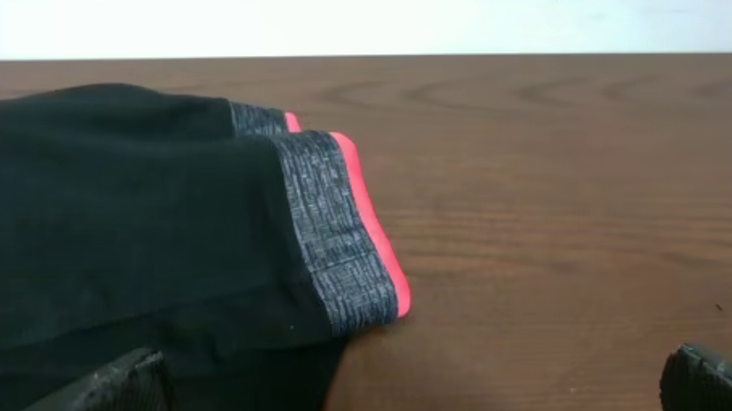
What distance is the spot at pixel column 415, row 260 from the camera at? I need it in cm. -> Estimated at 34.1 centimeters.
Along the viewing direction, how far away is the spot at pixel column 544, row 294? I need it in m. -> The camera is 0.314 meters from the spot at pixel column 544, row 294.
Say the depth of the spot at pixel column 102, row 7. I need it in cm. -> Roughly 57.9 centimeters.
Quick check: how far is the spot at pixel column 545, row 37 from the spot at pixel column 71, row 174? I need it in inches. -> About 20.8 inches, straight-line.
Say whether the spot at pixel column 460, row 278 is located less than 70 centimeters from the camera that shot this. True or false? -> true
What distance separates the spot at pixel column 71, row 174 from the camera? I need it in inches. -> It's 8.8 inches away.
